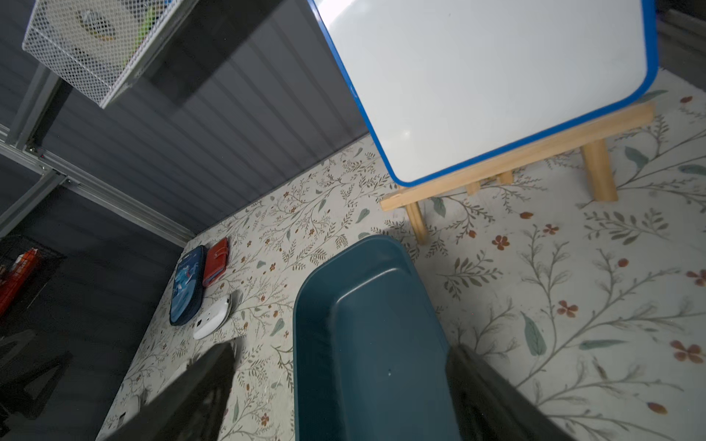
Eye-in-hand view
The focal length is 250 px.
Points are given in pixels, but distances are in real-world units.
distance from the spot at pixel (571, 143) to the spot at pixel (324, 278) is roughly 28.9 centimetres
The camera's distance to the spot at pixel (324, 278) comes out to 34.1 centimetres.
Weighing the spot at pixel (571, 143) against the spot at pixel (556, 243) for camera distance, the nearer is the spot at pixel (571, 143).
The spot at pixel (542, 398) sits 19.9 centimetres from the camera.
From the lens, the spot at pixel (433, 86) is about 21.8 centimetres away.
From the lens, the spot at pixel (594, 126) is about 19.4 centimetres away.
